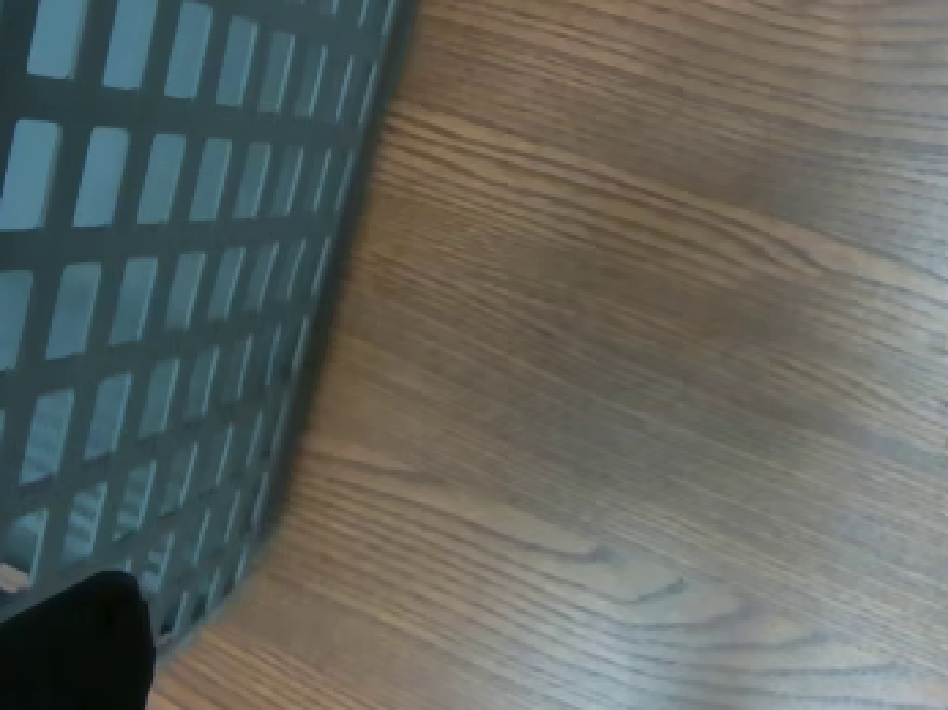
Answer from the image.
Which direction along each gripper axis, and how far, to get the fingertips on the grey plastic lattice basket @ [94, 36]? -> left: 11.7 cm / up: 4.0 cm / forward: 14.1 cm
